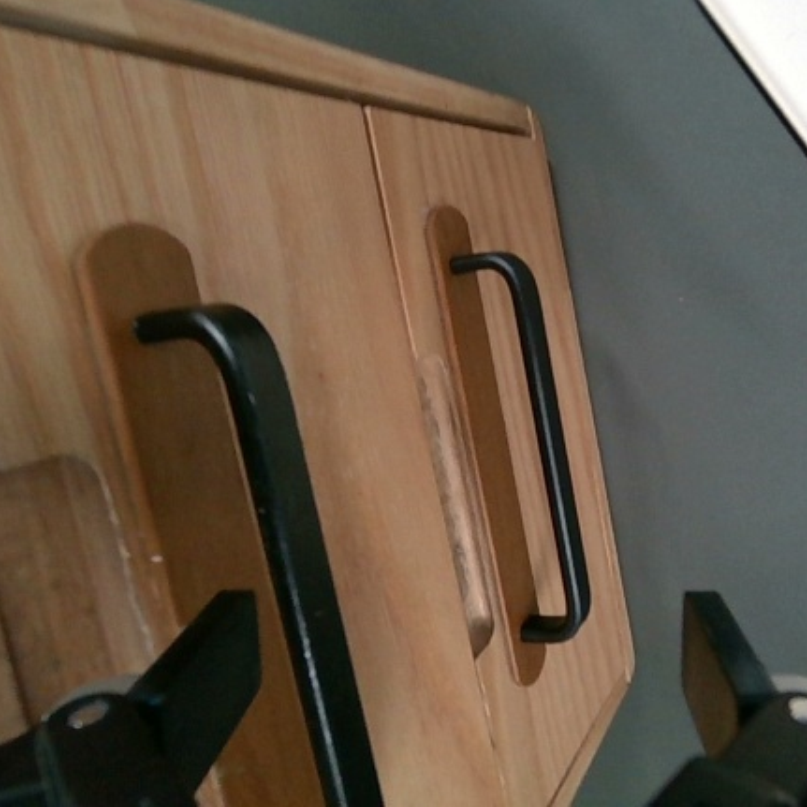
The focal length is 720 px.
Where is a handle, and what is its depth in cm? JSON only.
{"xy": [233, 337], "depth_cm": 15.2}
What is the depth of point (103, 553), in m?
0.16
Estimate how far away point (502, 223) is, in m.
0.35
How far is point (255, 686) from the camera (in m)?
0.14
